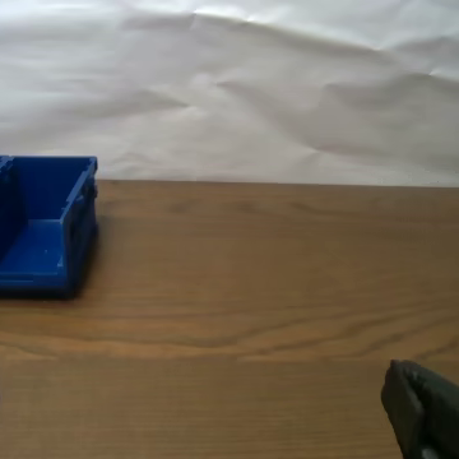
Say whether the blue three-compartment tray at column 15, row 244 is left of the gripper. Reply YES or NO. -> YES
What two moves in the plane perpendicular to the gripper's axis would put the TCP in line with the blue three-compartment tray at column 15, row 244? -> left: 199 mm, down: 150 mm
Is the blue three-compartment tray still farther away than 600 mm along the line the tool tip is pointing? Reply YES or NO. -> NO
